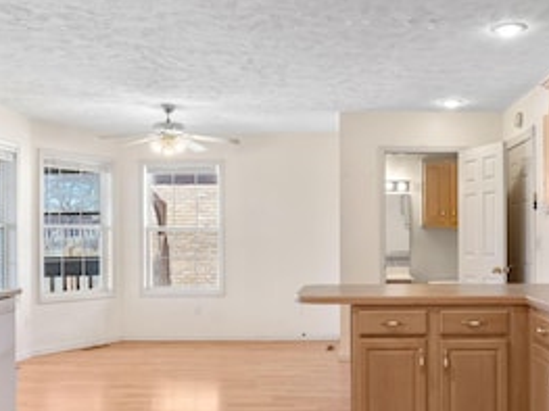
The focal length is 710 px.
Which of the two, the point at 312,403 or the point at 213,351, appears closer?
the point at 312,403

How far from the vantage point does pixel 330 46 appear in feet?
16.0

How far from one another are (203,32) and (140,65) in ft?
3.39

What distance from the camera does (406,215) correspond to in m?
8.62

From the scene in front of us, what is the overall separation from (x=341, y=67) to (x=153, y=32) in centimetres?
143

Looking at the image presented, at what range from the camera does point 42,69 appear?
18.9 ft

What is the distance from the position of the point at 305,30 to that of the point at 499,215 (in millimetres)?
2566

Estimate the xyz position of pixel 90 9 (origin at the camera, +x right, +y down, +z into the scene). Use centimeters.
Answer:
(-101, -108, 429)

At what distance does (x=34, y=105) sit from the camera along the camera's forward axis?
23.3ft

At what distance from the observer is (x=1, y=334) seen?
440 cm

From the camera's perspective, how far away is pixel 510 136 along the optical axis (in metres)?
6.46

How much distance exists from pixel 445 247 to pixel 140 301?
148 inches

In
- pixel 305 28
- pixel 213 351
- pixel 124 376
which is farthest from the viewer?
pixel 213 351

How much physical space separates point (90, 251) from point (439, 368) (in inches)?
226

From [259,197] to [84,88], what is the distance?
278cm

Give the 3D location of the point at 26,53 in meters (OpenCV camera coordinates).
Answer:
(-1.68, -1.03, 5.30)

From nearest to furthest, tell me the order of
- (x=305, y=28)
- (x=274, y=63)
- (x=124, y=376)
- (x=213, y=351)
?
1. (x=305, y=28)
2. (x=274, y=63)
3. (x=124, y=376)
4. (x=213, y=351)

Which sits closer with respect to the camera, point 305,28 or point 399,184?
point 305,28

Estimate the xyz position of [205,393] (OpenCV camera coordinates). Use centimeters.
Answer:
(-53, 147, 555)

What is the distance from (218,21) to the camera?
4436 millimetres

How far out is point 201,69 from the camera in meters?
5.59

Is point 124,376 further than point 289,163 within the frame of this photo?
No

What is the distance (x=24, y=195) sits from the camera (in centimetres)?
769
